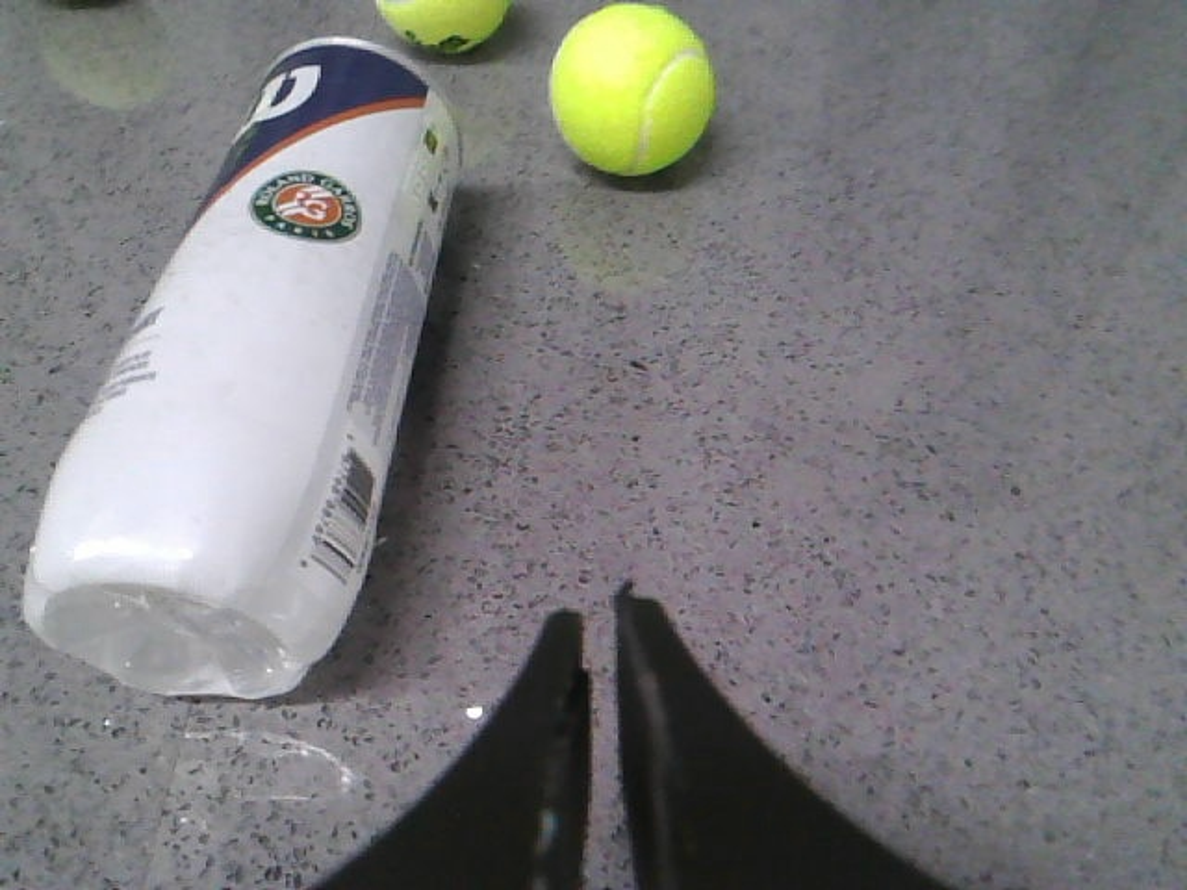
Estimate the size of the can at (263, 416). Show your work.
Real size ≈ 20.9 cm
Edge pixels: (130, 684), (429, 86)
Size in pixels = √((429 - 130)² + (684 - 86)²) = 669 px
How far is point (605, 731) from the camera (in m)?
0.115
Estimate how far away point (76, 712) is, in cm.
23.6
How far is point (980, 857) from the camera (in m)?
0.219
